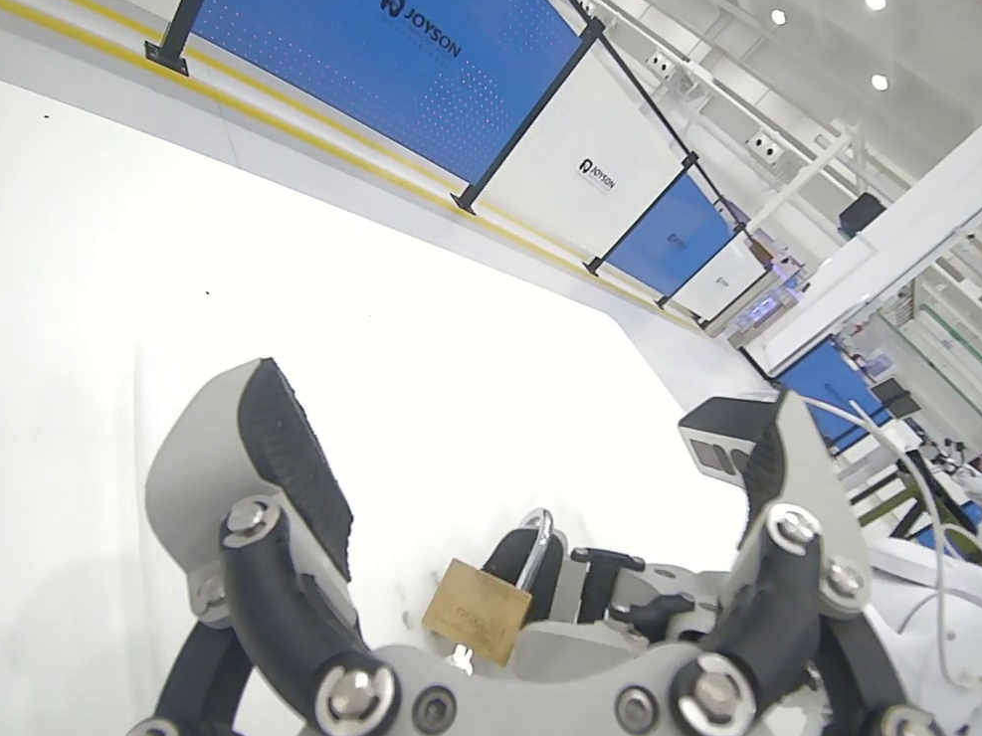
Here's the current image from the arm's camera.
Is the breadth of the brass padlock located at column 473, row 610 smaller than 1.8 centimetres? Return a boolean.

False

Camera-to-brass padlock located at column 473, row 610 range in cm?

20.7

